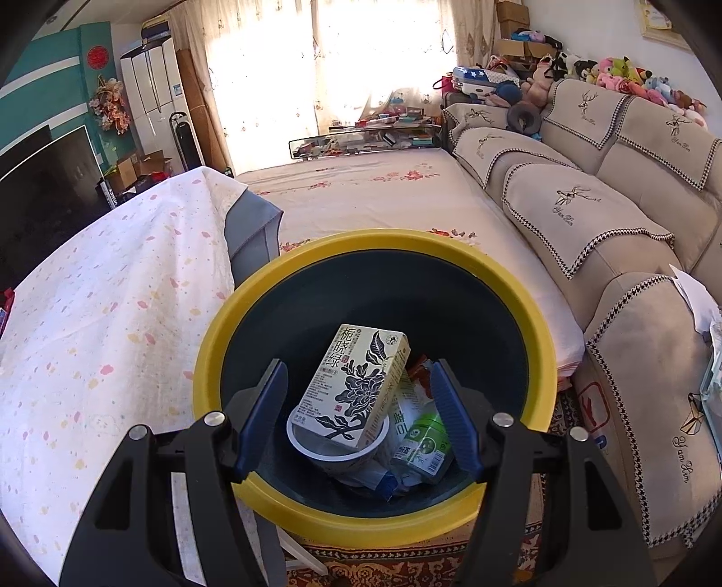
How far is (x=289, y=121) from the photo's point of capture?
7.147ft

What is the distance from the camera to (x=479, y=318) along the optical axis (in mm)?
206

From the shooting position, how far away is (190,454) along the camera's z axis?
5.6 cm

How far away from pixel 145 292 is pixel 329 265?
6.16 inches

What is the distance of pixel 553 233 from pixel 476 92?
4.789 ft

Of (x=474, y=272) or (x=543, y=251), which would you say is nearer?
(x=474, y=272)

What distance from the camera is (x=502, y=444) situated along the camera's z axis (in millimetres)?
67

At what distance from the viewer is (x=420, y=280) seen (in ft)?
0.79

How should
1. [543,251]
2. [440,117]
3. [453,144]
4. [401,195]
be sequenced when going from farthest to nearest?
[440,117], [453,144], [401,195], [543,251]

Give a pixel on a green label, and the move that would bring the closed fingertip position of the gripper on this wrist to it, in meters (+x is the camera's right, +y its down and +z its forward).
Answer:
[422, 445], offset (0.057, 0.098, 0.089)

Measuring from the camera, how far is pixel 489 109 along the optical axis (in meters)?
1.39

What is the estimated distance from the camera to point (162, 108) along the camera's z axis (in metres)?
1.51

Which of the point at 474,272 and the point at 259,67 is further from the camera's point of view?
the point at 259,67

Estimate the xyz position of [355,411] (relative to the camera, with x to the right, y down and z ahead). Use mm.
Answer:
(-2, 98, 220)

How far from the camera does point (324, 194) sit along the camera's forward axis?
58.79 inches

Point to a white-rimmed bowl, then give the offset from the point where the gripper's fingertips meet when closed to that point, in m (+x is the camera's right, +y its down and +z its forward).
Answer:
(316, 445), offset (-0.037, 0.093, 0.085)

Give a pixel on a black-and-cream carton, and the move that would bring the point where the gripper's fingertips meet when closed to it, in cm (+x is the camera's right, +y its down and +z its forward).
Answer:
(356, 383), offset (-0.3, 4.2, 10.9)

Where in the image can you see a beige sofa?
[609, 216]

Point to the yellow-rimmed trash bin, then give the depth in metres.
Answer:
(375, 239), 0.240 metres

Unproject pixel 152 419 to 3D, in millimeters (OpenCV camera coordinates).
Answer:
(-115, 69, 112)

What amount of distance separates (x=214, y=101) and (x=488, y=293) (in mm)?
2937

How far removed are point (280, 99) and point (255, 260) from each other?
244.0 cm
